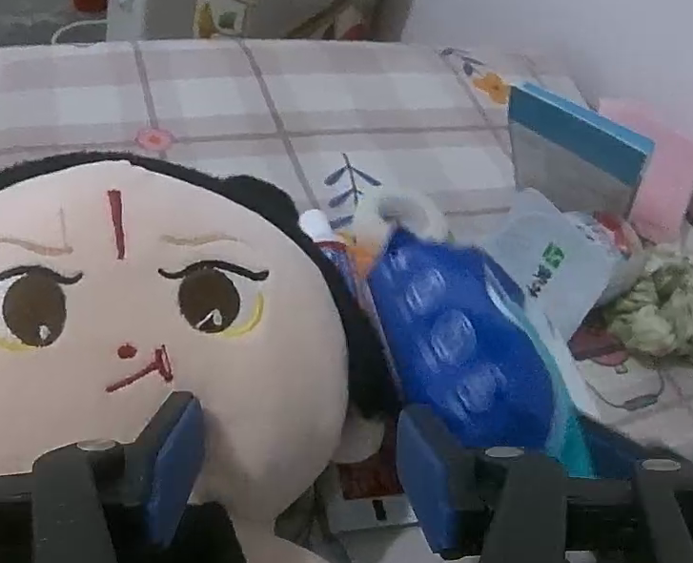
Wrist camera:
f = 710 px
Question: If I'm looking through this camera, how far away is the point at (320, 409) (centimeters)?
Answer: I'd estimate 18.7 centimeters.

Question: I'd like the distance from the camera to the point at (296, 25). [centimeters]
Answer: It's about 70.4 centimeters away.

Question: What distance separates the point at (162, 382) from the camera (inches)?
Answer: Its depth is about 6.3 inches.

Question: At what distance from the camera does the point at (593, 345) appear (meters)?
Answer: The point at (593, 345) sits about 0.335 meters away.

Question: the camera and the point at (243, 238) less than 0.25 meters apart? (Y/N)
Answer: Y

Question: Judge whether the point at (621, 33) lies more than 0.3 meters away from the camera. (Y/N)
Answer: Y

